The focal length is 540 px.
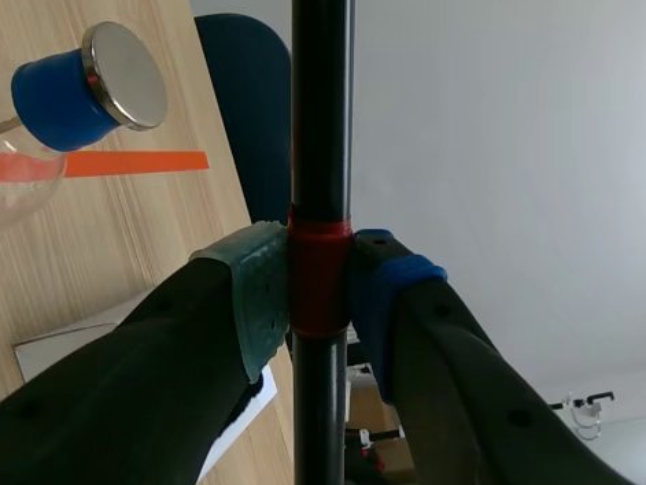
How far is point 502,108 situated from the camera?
1.44 meters

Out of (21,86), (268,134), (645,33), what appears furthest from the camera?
(645,33)

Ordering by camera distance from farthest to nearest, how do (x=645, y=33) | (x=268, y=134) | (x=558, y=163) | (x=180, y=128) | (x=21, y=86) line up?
(x=558, y=163), (x=645, y=33), (x=268, y=134), (x=180, y=128), (x=21, y=86)

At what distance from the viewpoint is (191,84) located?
1.955 ft

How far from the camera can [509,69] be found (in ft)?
4.44

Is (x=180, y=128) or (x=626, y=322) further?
(x=626, y=322)

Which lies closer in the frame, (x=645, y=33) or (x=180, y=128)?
(x=180, y=128)

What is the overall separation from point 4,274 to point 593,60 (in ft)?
4.61

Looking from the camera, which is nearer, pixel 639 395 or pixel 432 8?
pixel 432 8

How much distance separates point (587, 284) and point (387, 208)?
0.86m

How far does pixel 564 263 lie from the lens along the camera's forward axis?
6.164 ft

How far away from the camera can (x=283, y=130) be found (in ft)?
2.34

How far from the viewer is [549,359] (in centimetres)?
235.7

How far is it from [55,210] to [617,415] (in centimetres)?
261.2

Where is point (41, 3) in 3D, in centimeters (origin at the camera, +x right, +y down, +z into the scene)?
(-21.1, -18.0, 41.3)

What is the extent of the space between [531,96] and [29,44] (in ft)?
4.25

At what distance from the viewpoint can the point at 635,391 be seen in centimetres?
236.2

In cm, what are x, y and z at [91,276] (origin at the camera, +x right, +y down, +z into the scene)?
(-16.8, 2.4, 40.6)

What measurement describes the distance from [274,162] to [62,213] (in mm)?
352

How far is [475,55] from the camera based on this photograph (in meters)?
1.33

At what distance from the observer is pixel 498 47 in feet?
4.31

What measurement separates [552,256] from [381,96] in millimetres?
896

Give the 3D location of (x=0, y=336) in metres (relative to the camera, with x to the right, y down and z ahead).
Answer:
(-0.188, 0.055, 0.330)
